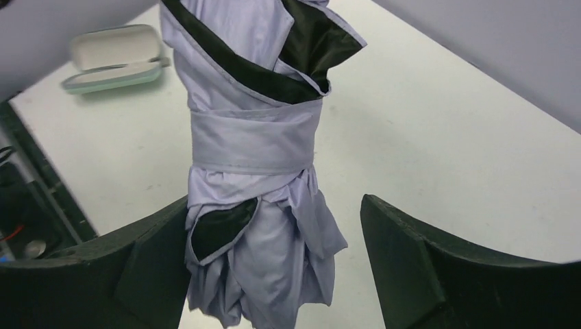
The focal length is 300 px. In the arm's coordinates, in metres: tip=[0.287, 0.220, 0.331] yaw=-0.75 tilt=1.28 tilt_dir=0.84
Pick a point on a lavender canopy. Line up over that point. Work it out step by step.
Lavender canopy: pixel (259, 48)
Spot straight below the gripper: (282, 200)
Offset right in the picture ≈ -0.004 m
Offset up in the picture ≈ 0.036 m
Picture right, in the arm's axes = (cos(yaw), sin(yaw)) = (cos(-0.75), sin(-0.75)) = (0.732, -0.682)
Picture up, in the arm's axes = (-sin(yaw), cos(yaw)) = (0.682, 0.732)
Move = offset right · picture right + offset up · picture up = -0.004 · (0.732, -0.682) + 0.036 · (0.682, 0.732) = (0.022, 0.029) m
Goal = tip + move = (0.287, 0.220) + (0.022, 0.029) = (0.309, 0.249) m
Length of the move = √(0.022² + 0.029²) = 0.036 m
Lined up to begin with (within 0.02 m)? 0.036 ≥ 0.02, so no
